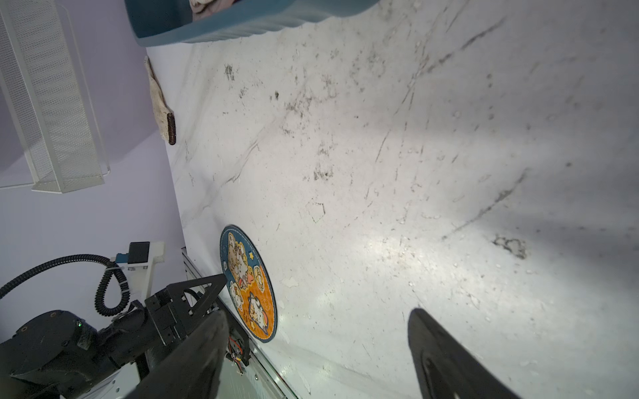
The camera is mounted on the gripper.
**Question:** Give me the depth of the storage box near <242, 23>. (in centimetres) No need to be exact. Just the number.
**Answer:** 11

**Question:** Length of the straight line joining point <251, 214> and the storage box near <242, 23>? (in centimetres) No need to be exact. Just the number.
**Answer:** 22

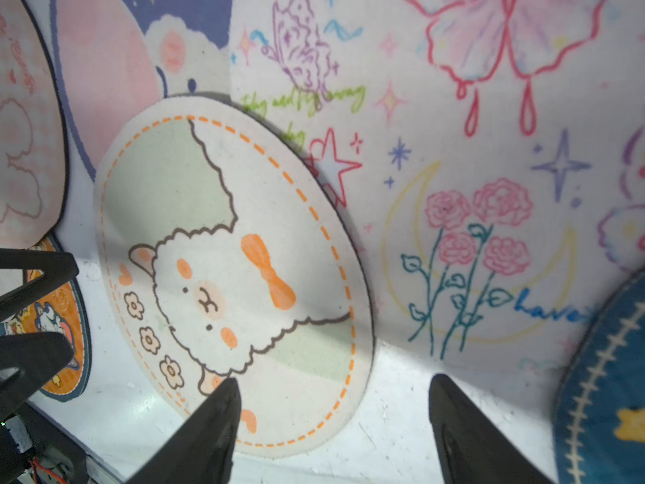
**Question:** Give me the depth of the butterfly coaster near <494, 168>. (in centimetres) No need to be exact. Just the number.
**Answer:** 8

**Question:** Length of the straight line joining point <587, 326> and the butterfly coaster near <494, 168>? (in centimetres) No need to be exact. Just the number.
**Answer:** 5

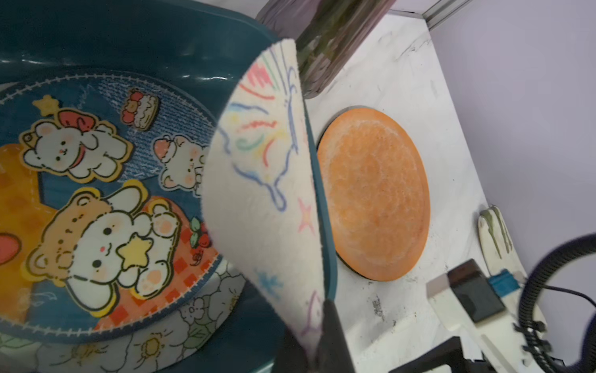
**Question:** Give me the depth of the bear-printed coaster near <76, 202>. (in centimetres) No need to be exact. Just the number.
**Answer:** 19

**Question:** Length of the straight line joining the plain orange coaster near <374, 194> and the bear-printed coaster near <76, 202>? (in centimetres) No need to be exact. Just the number.
**Answer:** 29

